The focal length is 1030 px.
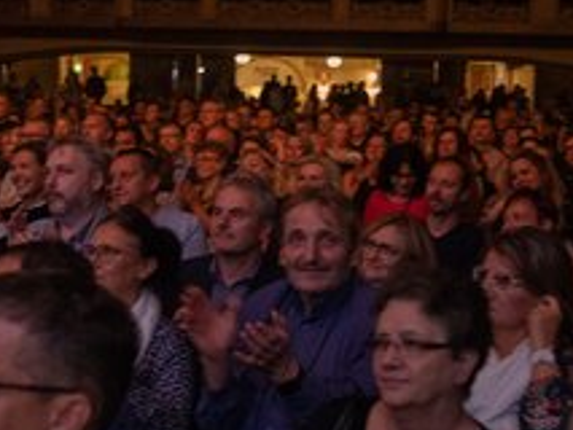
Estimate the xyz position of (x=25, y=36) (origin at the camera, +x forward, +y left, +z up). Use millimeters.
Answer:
(24421, 6338, 4340)

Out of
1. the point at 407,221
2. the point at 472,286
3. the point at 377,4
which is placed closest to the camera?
the point at 472,286

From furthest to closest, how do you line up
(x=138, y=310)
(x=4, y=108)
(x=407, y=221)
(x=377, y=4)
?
(x=377, y=4), (x=4, y=108), (x=407, y=221), (x=138, y=310)

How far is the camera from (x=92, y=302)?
1753 millimetres

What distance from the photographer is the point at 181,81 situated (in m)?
24.8

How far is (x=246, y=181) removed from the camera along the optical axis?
12.6 ft

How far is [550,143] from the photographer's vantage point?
11.7 metres

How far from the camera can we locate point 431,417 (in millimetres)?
2291

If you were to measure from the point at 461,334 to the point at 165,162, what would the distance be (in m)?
4.71

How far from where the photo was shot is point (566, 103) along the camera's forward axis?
2349 cm

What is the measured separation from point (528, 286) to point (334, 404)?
1.05 meters

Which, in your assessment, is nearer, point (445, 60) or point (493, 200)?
point (493, 200)

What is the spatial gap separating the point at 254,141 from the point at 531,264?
4.60 meters

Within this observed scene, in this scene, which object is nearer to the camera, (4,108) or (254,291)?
(254,291)

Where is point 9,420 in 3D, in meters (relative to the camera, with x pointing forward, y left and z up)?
(1.65, 0.45, -0.33)

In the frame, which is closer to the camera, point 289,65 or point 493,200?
point 493,200

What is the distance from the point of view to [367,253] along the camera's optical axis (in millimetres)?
3628

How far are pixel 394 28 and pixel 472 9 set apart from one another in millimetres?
1684

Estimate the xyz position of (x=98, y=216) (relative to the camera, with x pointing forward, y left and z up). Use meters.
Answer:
(4.29, 0.79, -0.01)

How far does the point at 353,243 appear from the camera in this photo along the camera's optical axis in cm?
338

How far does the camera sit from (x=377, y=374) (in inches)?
91.5

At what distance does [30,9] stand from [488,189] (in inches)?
695

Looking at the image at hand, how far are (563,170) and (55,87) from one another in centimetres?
1864
